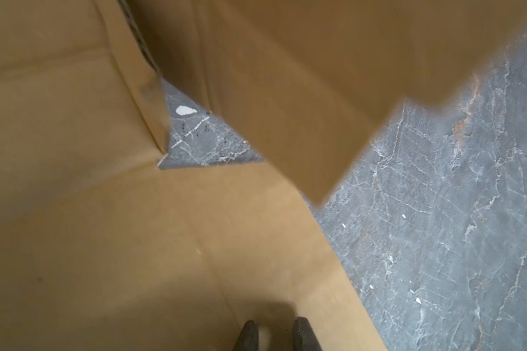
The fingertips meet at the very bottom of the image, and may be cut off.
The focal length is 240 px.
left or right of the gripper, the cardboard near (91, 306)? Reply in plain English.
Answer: Relative to the end effector, the cardboard near (91, 306) falls on the left.
